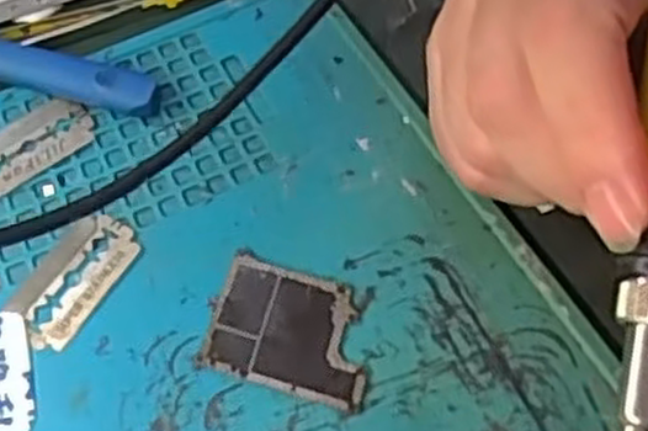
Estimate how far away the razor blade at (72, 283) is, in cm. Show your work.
Edge pixels: (126, 223), (30, 344)
Physical span ≈ 4.4 cm
Span in pixels = √((126 - 30)² + (344 - 223)²) = 154 px
Focal length ≈ 950 px
Depth = focal length · physical span / span in pixels = 950 · 4.4 / 154 = 27.1 cm
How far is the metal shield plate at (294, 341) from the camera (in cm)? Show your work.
Edge pixels: (210, 324), (366, 377)
Physical span ≈ 4.4 cm
Span in pixels = √((366 - 210)² + (377 - 324)²) = 165 px
Depth = focal length · physical span / span in pixels = 950 · 4.4 / 165 = 25.3 cm
